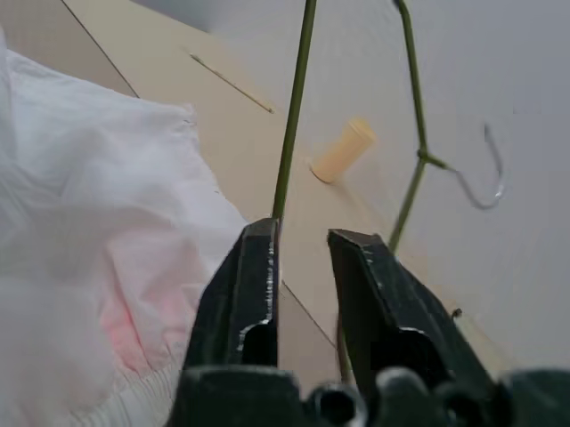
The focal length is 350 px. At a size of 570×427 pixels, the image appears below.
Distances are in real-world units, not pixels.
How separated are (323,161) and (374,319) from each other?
0.51 m

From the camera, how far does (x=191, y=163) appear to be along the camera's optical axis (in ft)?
0.95

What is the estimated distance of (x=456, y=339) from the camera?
0.06 meters

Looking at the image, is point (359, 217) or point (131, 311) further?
point (359, 217)

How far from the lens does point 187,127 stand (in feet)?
1.07

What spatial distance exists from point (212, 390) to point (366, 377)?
34 millimetres

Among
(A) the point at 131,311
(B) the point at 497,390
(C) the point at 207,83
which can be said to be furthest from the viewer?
(C) the point at 207,83

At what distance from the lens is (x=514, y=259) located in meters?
0.56

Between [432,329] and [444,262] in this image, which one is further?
[444,262]

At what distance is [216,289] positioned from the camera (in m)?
0.07

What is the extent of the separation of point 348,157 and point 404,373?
20.32 inches

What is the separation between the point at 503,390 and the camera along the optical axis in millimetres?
49

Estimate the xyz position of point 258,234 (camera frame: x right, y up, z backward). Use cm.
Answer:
(-0.5, -0.5, -8.0)

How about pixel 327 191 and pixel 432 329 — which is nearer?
pixel 432 329

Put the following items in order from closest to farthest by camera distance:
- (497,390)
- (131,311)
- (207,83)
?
(497,390)
(131,311)
(207,83)

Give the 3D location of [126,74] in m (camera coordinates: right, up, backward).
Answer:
(-0.177, 0.159, -0.400)

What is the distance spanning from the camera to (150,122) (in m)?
0.28

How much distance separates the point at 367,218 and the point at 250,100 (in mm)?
297

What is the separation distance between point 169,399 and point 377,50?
628 millimetres

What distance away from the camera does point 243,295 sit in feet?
0.21

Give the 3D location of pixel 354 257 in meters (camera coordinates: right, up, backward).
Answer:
(0.016, -0.010, -0.077)

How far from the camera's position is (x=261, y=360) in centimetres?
6.1

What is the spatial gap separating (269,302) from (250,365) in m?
0.01
